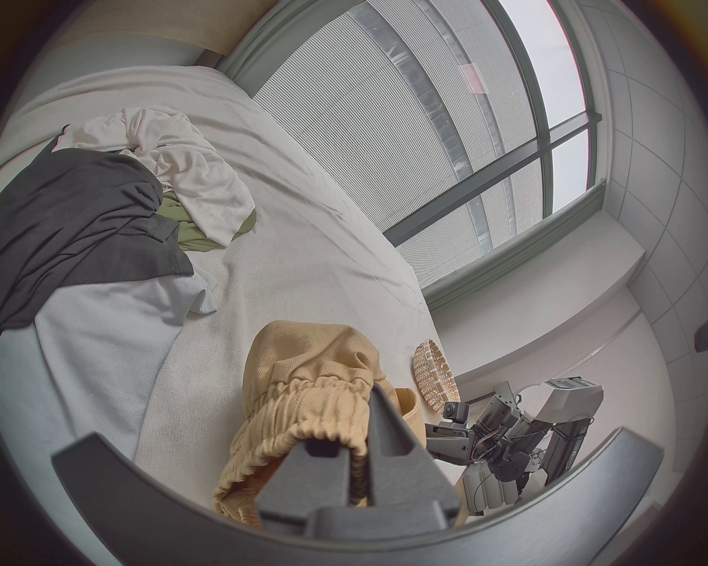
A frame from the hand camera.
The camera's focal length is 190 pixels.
Q: the camera and the point at [250, 224] more than 17 cm apart?
A: yep
Q: What's the distance to the point at [447, 208] from the camera position?
A: The point at [447, 208] sits about 128.1 cm away.
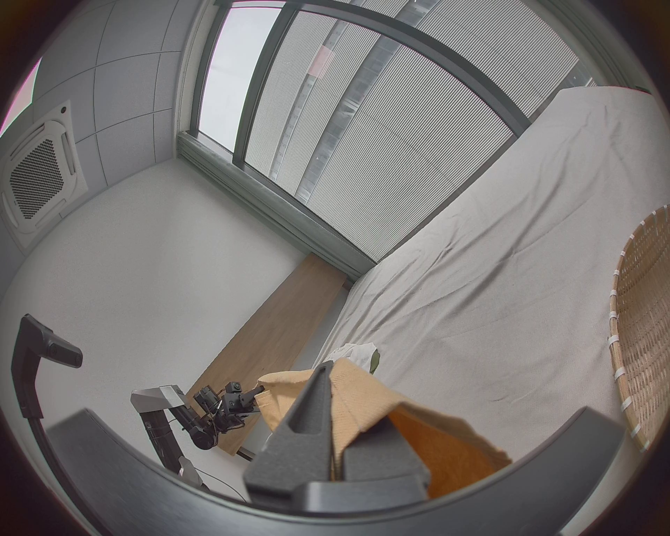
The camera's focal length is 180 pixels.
Q: the camera and the point at [419, 384] more than 17 cm apart?
A: yep
Q: What's the distance to the point at [290, 111] from the camera position?
A: The point at [290, 111] sits about 104.4 cm away.
